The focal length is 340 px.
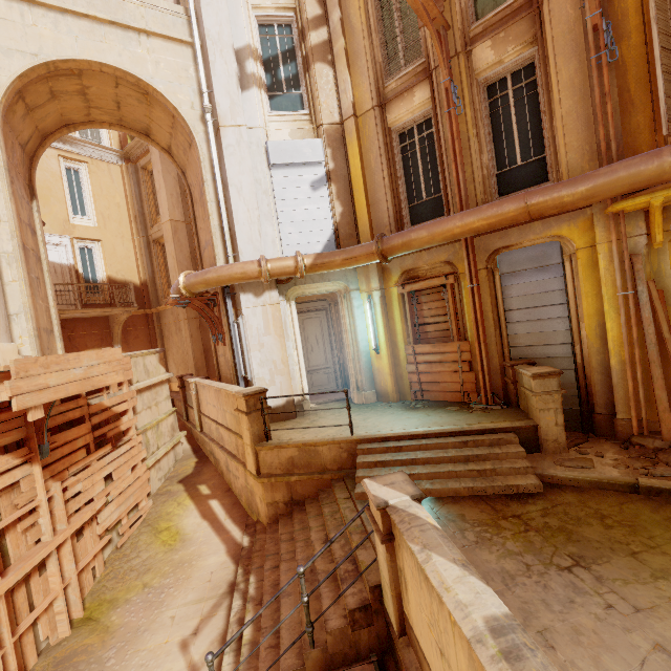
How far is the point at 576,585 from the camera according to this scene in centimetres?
352

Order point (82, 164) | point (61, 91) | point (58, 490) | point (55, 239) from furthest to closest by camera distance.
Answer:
point (82, 164) → point (55, 239) → point (61, 91) → point (58, 490)

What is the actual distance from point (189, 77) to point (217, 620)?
1223cm

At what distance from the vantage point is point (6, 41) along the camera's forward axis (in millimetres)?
7133

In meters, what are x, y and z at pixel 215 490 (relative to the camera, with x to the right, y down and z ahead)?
(-3.44, 4.44, 9.62)

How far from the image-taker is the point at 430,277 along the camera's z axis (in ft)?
27.0

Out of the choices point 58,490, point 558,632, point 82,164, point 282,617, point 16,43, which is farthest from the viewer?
point 82,164

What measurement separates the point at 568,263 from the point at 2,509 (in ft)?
34.9

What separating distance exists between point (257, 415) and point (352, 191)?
6.63 m

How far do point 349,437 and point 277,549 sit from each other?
2.49 m

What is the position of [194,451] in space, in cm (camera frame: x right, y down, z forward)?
(-513, 421, 1220)

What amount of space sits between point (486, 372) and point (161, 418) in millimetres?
9728

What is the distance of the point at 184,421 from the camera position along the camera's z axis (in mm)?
14711

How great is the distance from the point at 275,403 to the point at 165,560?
407 cm

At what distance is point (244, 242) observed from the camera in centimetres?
891

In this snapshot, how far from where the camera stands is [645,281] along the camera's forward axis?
5.70 m

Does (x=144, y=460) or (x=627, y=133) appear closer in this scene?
(x=627, y=133)

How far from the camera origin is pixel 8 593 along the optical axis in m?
5.00

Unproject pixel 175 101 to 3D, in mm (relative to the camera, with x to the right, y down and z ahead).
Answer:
(-4155, -6090, 8719)

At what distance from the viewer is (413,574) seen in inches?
118

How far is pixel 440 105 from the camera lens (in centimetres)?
782

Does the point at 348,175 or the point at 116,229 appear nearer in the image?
the point at 348,175

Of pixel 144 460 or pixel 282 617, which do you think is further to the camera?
pixel 144 460
